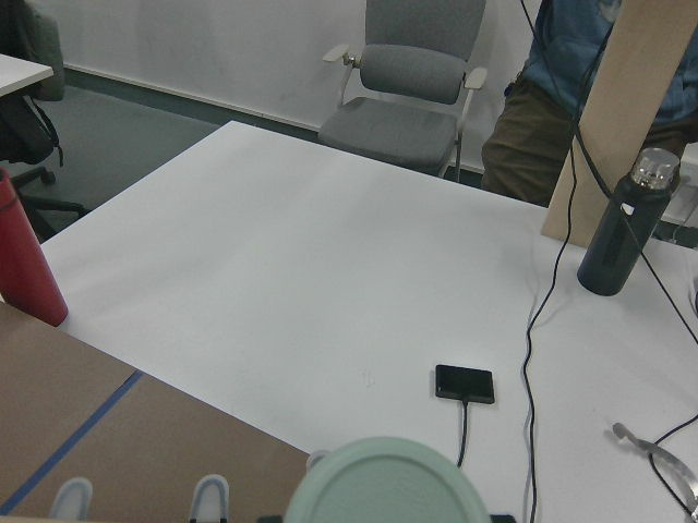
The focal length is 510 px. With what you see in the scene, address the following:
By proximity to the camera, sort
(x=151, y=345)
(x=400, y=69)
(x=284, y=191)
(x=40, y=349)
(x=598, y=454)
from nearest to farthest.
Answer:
(x=40, y=349) < (x=598, y=454) < (x=151, y=345) < (x=284, y=191) < (x=400, y=69)

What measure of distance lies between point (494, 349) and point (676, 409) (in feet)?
0.859

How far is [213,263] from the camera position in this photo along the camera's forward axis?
2.917ft

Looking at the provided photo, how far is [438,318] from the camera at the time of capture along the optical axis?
0.832 meters

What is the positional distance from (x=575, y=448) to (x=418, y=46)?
1.585 m

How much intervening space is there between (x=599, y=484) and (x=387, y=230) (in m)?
0.565

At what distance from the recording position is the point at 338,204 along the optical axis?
1.069m

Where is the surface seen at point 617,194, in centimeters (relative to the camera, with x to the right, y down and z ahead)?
(40.1, -10.3, 75.4)

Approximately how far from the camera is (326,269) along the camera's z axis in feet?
2.966

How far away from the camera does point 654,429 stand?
2.267ft

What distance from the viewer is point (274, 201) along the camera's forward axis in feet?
3.477

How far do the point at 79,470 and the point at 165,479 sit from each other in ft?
0.273

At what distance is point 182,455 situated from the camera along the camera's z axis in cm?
50.1

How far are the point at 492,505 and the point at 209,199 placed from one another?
2.501 feet

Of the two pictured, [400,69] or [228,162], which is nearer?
[228,162]

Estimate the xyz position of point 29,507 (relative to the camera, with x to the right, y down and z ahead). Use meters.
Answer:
(-0.287, 0.219, 0.452)

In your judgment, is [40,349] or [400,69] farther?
[400,69]

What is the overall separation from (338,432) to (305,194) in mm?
575

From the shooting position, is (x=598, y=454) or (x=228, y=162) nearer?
(x=598, y=454)

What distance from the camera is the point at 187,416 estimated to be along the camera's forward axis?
1.767 ft

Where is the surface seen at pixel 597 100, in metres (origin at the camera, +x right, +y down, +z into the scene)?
(0.382, -0.251, 0.779)

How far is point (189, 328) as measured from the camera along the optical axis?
2.516 feet

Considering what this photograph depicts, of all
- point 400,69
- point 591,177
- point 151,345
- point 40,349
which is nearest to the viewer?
point 40,349
